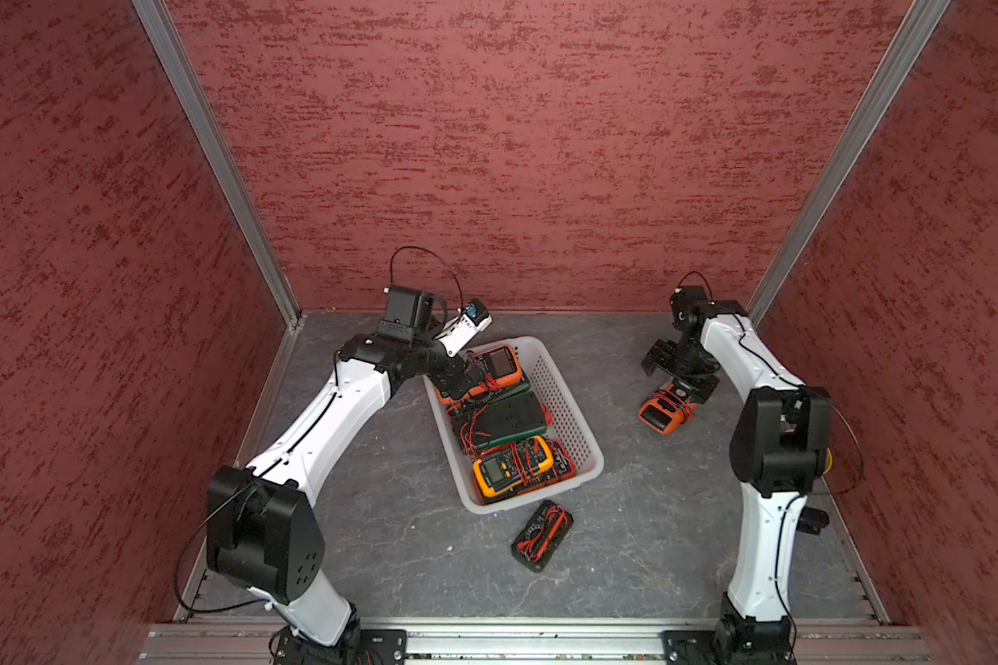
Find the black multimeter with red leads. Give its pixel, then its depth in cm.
(547, 523), 85.8 cm
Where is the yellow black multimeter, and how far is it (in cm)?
(501, 468), 87.9 cm
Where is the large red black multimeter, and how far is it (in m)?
(546, 461), 0.877 m
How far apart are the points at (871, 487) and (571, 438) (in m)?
0.547
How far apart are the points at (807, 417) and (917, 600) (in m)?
0.465
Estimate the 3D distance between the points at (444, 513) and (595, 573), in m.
0.290
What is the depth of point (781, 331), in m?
1.125
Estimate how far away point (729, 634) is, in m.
0.666
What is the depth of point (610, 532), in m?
0.888
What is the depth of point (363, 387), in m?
0.557
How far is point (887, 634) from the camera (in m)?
0.788
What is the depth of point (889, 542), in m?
0.846
